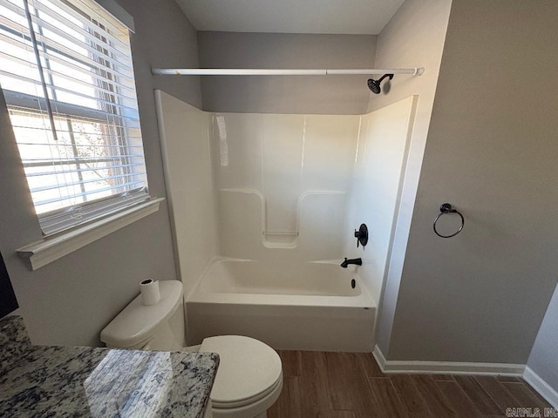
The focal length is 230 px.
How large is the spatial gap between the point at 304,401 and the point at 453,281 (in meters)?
1.13

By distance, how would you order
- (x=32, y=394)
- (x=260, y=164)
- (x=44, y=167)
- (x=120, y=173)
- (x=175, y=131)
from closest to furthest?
(x=32, y=394) < (x=44, y=167) < (x=120, y=173) < (x=175, y=131) < (x=260, y=164)

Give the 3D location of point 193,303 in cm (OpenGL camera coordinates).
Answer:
(-58, -64, -154)

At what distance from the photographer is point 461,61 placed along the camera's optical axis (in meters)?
1.03

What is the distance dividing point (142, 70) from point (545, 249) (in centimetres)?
233

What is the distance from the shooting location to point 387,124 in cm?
151

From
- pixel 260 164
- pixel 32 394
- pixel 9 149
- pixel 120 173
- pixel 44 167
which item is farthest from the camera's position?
pixel 260 164

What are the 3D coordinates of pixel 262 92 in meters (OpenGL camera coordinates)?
(-0.14, 1.03, -2.00)

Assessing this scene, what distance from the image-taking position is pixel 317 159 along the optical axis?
84.3 inches

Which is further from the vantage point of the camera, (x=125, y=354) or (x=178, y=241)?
(x=178, y=241)

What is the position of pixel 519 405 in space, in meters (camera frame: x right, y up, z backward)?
(1.41, -1.15, -1.33)

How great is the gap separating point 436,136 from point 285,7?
1.27 meters

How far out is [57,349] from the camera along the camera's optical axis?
59cm

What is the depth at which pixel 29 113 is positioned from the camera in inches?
24.6

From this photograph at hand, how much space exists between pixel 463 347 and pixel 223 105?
2543 millimetres

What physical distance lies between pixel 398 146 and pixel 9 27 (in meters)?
1.60

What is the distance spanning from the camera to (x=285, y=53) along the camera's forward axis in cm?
190

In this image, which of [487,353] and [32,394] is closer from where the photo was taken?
[32,394]

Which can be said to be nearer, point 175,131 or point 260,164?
point 175,131

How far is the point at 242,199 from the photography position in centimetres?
223

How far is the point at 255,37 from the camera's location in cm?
186

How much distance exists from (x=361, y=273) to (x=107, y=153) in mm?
1841

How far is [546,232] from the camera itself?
1240mm
